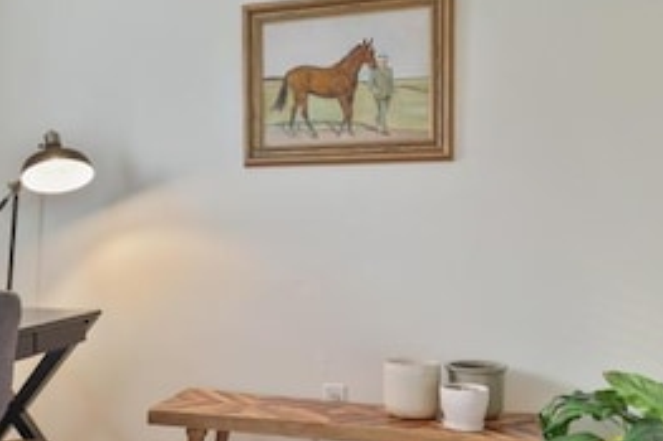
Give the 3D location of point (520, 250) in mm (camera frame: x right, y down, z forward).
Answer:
(635, 107, 2742)

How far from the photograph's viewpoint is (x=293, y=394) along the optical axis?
290cm

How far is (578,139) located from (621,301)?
21.8 inches

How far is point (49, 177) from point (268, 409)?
121 centimetres

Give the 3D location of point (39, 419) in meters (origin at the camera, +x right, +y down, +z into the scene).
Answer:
(-1.31, 0.89, 3.19)

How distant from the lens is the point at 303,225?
2.92 m

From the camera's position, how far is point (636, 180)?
2657 millimetres

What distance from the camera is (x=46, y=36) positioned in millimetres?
3193

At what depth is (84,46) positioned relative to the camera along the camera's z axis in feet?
10.3

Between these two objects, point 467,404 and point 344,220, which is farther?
point 344,220

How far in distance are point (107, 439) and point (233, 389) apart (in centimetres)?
63

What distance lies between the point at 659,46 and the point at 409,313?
1201 millimetres

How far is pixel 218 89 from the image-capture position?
3.00 m

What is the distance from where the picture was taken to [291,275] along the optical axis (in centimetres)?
293

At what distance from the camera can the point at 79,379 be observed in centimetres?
314

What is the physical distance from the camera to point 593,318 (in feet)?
8.79

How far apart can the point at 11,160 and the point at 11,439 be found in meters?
1.24

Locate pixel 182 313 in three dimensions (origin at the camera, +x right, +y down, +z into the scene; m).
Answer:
(-0.62, 0.38, 3.03)

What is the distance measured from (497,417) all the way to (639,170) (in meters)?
0.93

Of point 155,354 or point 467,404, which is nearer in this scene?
point 467,404
